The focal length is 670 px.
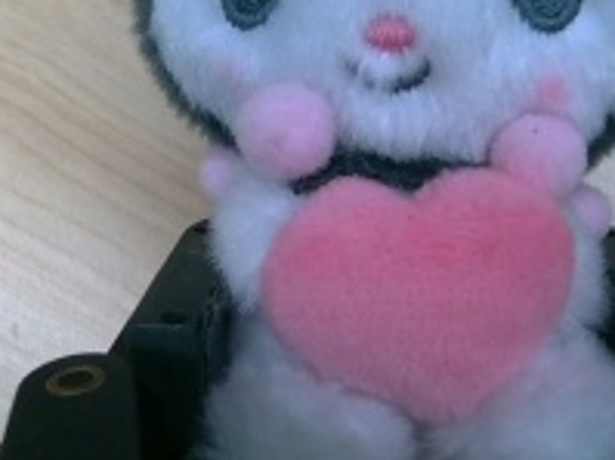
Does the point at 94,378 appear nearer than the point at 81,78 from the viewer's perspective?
Yes

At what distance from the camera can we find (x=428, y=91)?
59 millimetres

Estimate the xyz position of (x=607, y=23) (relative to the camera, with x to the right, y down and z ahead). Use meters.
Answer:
(0.026, -0.018, 0.057)

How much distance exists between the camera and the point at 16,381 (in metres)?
0.153

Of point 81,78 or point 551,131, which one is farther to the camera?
point 81,78

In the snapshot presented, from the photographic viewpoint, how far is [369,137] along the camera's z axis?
6.0 centimetres

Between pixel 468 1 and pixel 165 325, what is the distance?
4.5 cm

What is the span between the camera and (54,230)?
0.155 metres

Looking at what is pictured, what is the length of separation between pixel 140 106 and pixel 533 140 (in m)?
0.116

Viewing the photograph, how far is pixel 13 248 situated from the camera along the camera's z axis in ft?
0.510

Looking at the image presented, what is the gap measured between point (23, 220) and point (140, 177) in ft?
0.093

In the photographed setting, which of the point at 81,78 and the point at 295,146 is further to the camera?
the point at 81,78

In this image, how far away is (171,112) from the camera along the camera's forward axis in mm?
156

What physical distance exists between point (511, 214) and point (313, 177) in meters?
0.018

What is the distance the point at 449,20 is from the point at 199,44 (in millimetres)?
23

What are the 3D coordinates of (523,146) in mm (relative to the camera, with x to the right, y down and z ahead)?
(19, -7, 58)

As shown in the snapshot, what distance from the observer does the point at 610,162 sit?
0.498 feet

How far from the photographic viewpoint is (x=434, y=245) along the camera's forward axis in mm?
55

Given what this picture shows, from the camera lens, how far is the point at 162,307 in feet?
0.255

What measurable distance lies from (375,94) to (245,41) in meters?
0.013

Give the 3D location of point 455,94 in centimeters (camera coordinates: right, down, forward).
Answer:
(1.3, -1.2, 5.8)
